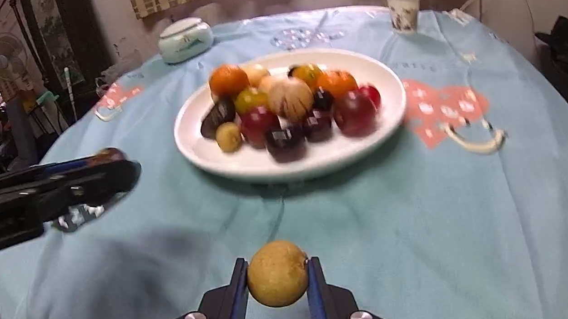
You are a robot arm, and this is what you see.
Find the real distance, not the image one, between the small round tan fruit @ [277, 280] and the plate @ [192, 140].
9.0 inches
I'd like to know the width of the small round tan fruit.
1.0 inches
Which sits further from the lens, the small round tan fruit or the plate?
the plate
